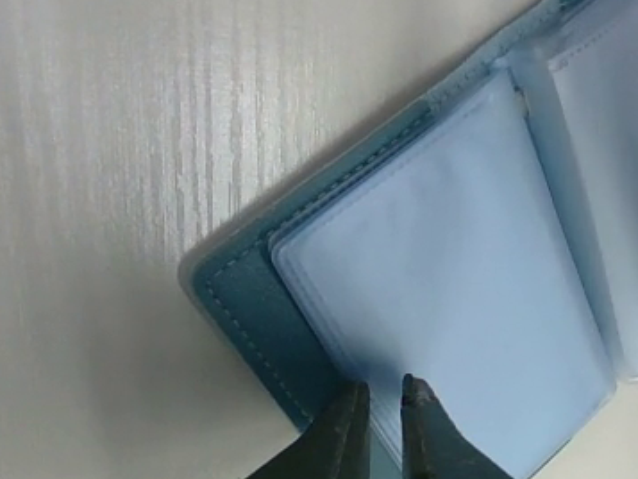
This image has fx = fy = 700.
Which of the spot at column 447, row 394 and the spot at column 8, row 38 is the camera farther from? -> The spot at column 447, row 394
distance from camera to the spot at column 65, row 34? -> Around 0.112 metres
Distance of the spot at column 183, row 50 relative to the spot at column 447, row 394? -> Around 0.092 metres
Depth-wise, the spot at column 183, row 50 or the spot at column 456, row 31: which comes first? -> The spot at column 183, row 50
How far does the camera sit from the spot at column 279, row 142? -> Around 0.133 metres
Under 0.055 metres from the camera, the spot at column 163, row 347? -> No
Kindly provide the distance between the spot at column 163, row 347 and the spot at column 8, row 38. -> Around 0.056 metres
